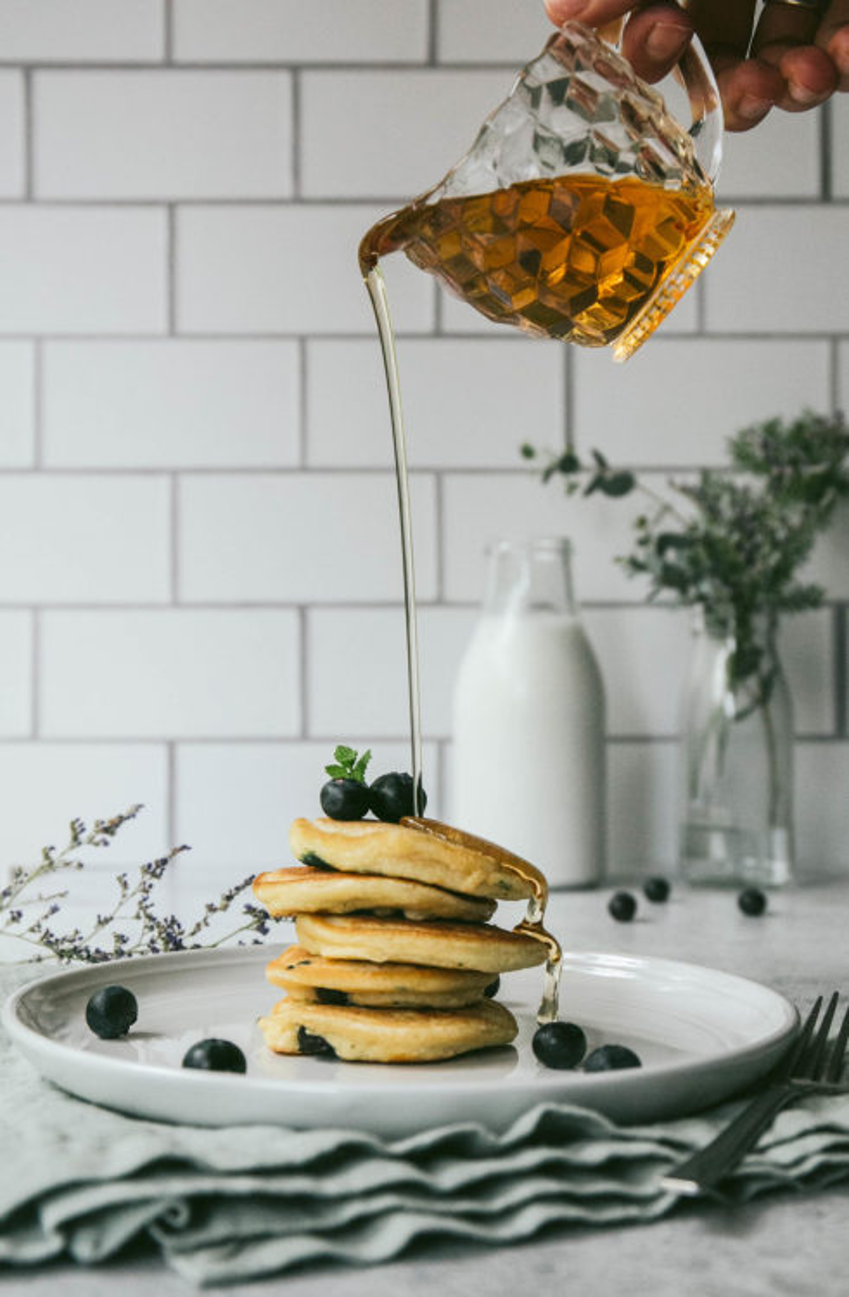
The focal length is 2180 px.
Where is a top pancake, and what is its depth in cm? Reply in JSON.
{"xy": [414, 856], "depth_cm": 62.3}
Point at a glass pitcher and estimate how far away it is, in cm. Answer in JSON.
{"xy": [574, 199], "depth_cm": 66.1}
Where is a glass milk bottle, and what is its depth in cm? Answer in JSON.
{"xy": [531, 720], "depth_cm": 102.5}
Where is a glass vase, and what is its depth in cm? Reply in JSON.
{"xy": [735, 761], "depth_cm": 105.8}
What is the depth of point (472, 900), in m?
0.63
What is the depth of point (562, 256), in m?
0.67
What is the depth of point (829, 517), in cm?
111.6
